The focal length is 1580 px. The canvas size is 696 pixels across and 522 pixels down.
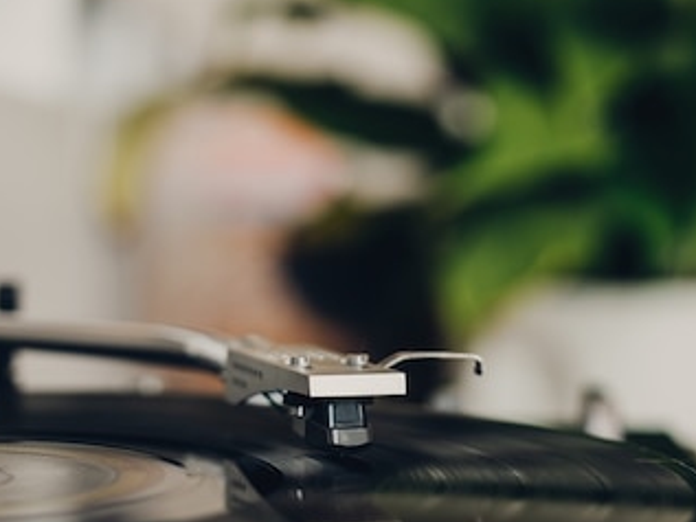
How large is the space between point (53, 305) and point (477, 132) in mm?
425

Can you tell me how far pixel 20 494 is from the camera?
0.38 metres

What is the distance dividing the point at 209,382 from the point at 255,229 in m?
0.41

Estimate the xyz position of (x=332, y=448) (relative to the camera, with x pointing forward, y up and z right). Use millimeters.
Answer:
(403, -47, -4)

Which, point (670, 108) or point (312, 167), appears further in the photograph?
point (312, 167)

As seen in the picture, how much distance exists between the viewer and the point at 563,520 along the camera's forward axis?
34cm

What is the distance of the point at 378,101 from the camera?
4.69 ft

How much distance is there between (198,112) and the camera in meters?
1.91

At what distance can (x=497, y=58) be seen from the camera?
1358 mm

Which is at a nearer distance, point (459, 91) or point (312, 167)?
point (459, 91)

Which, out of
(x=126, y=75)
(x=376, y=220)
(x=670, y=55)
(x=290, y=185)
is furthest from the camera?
(x=126, y=75)

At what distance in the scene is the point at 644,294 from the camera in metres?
1.26

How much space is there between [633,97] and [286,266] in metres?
0.48

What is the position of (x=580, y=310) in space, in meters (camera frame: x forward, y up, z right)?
(1.28, -0.04, 0.19)

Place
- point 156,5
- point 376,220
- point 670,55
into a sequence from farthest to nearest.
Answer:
point 156,5 → point 376,220 → point 670,55

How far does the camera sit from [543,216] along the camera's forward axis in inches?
49.2

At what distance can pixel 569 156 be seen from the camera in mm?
1232

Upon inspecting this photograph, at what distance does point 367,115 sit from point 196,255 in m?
0.41

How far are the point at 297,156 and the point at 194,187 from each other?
0.14 m

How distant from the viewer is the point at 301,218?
1691 millimetres

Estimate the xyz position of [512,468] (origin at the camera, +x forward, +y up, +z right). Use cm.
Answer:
(41, -5, 4)
